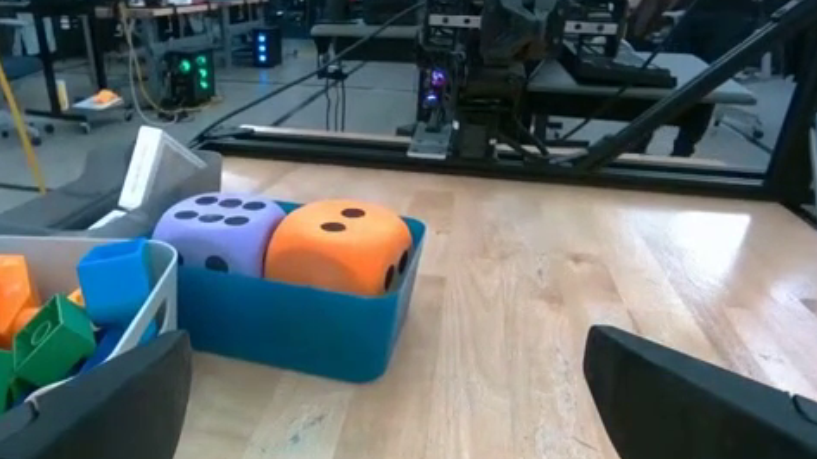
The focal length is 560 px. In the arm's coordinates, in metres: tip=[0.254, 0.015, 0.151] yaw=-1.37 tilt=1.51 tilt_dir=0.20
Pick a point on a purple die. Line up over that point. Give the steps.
Purple die: at (215, 235)
Spot straight below the gripper: below the picture
Offset right in the picture ≈ -0.086 m
Offset up in the picture ≈ 0.241 m
Picture right, in the arm's axes = (cos(yaw), sin(yaw)) = (cos(-1.37), sin(-1.37)) = (0.199, -0.980)
Picture up, in the arm's axes = (-sin(yaw), cos(yaw)) = (0.980, 0.199)
Move = offset right × picture right + offset up × picture up = -0.086 × (0.199, -0.980) + 0.241 × (0.980, 0.199) = (0.219, 0.132) m
Target = tip + move = (0.254, 0.015) + (0.219, 0.132) = (0.473, 0.147) m
Length of the move = √(0.219² + 0.132²) = 0.256 m
Lined up already (within 0.02 m)? 0.256 ≥ 0.02, so no
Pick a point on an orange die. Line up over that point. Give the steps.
Orange die: at (337, 247)
Spot straight below the gripper: below the picture
Offset right in the picture ≈ -0.006 m
Offset up in the picture ≈ 0.225 m
Picture right, in the arm's axes = (cos(yaw), sin(yaw)) = (cos(-1.37), sin(-1.37)) = (0.199, -0.980)
Picture up, in the arm's axes = (-sin(yaw), cos(yaw)) = (0.980, 0.199)
Move = offset right × picture right + offset up × picture up = -0.006 × (0.199, -0.980) + 0.225 × (0.980, 0.199) = (0.219, 0.051) m
Target = tip + move = (0.254, 0.015) + (0.219, 0.051) = (0.473, 0.066) m
Length of the move = √(0.219² + 0.051²) = 0.225 m
Lined up already (within 0.02 m)? 0.225 ≥ 0.02, so no
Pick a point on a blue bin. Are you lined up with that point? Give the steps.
Blue bin: at (292, 321)
Spot straight below the gripper: below the picture
Offset right in the picture ≈ -0.033 m
Offset up in the picture ≈ 0.201 m
Picture right, in the arm's axes = (cos(yaw), sin(yaw)) = (cos(-1.37), sin(-1.37)) = (0.199, -0.980)
Picture up, in the arm's axes = (-sin(yaw), cos(yaw)) = (0.980, 0.199)
Move = offset right × picture right + offset up × picture up = -0.033 × (0.199, -0.980) + 0.201 × (0.980, 0.199) = (0.190, 0.072) m
Target = tip + move = (0.254, 0.015) + (0.190, 0.072) = (0.444, 0.087) m
Length of the move = √(0.190² + 0.072²) = 0.203 m
Lined up (within 0.02 m)? 0.203 ≥ 0.02, so no
